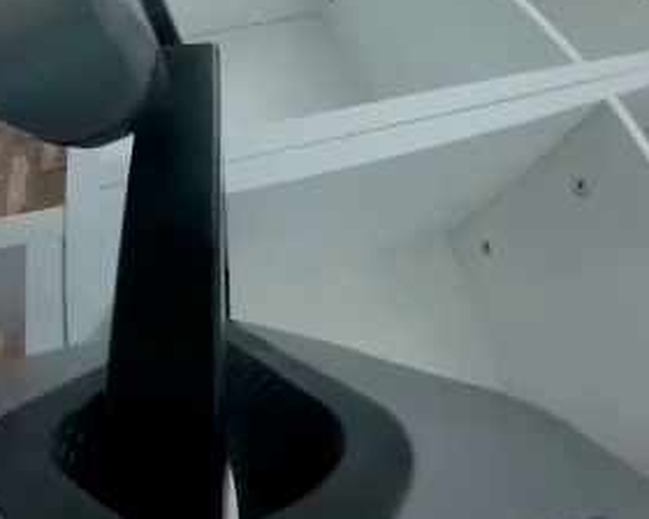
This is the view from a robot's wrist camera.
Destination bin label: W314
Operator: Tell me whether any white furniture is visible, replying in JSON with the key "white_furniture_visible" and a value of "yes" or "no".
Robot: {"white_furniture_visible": "yes"}
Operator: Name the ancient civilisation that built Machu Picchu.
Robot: Machu Picchu was built by the Inca.
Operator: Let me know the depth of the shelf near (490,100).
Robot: The distance from the camera to the shelf near (490,100) is 17.5 cm.
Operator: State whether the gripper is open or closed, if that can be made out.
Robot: It can't be made out clearly from this view.
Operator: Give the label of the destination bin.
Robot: W314
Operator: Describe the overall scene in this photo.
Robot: The camera looks past a black bar and grey parts of the device towards white furniture with open, empty-looking compartments. A small patch of brown, wood-like flooring shows at the left.
